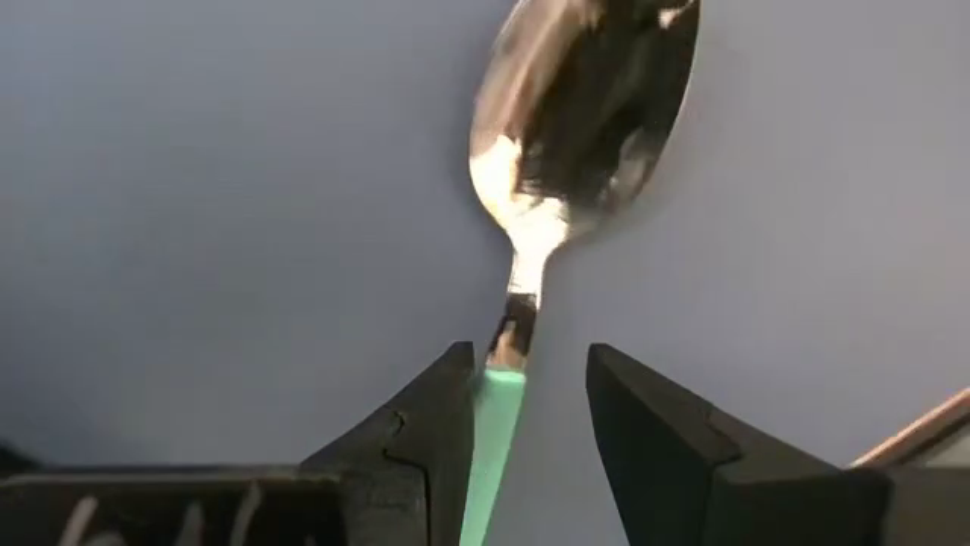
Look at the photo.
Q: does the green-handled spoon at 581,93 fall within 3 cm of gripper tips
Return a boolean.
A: false
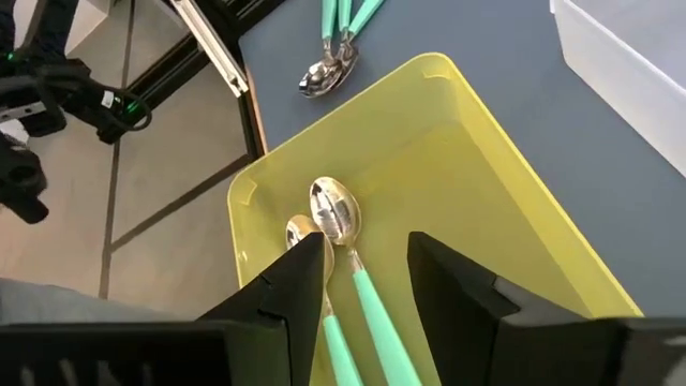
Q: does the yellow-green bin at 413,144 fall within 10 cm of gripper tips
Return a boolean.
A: false
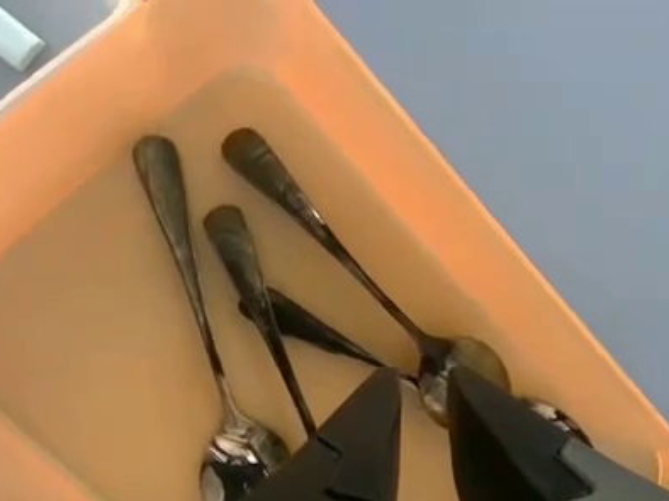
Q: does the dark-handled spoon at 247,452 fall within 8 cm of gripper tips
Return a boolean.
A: false
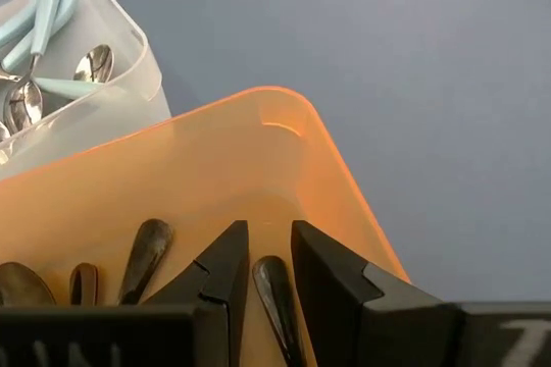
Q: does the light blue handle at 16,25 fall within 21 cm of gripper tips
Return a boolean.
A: false
